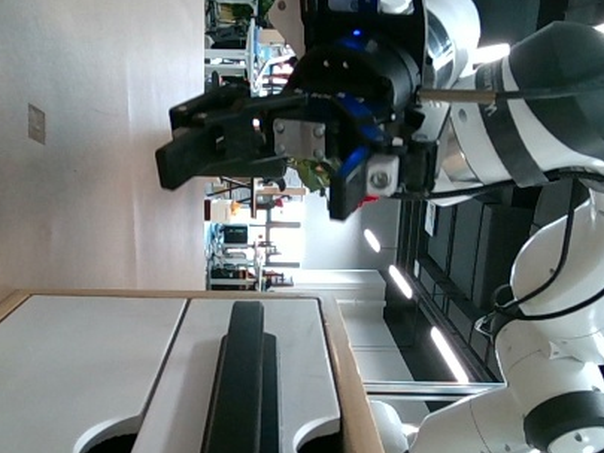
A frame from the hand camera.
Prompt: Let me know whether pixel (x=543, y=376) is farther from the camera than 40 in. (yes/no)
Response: no

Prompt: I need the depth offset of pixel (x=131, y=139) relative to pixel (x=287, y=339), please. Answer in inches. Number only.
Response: 15.1

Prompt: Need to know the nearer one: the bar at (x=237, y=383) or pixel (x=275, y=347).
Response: bar at (x=237, y=383)

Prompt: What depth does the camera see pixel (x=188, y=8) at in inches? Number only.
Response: 46.5

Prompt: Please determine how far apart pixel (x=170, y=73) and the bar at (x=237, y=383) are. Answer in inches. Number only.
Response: 33.8

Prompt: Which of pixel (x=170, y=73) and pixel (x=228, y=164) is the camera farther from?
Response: pixel (x=170, y=73)

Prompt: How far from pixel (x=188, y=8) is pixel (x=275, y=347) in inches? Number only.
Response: 41.2

